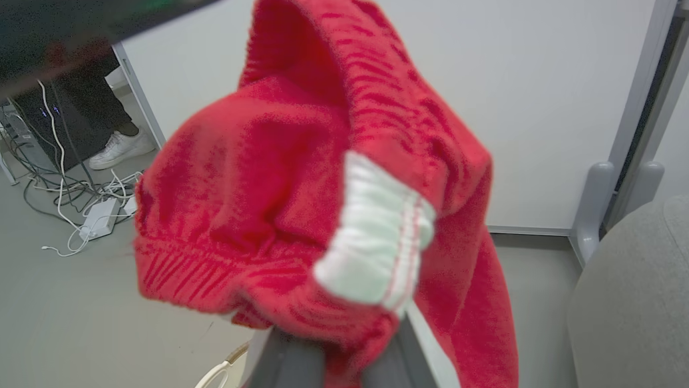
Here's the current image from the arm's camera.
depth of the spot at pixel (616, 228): 397 millimeters
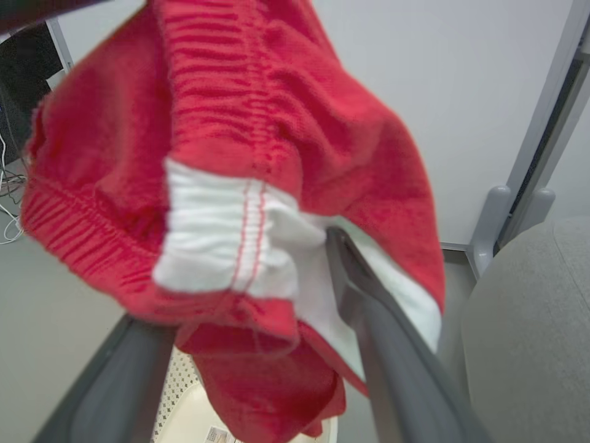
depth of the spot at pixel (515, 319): 355 millimeters
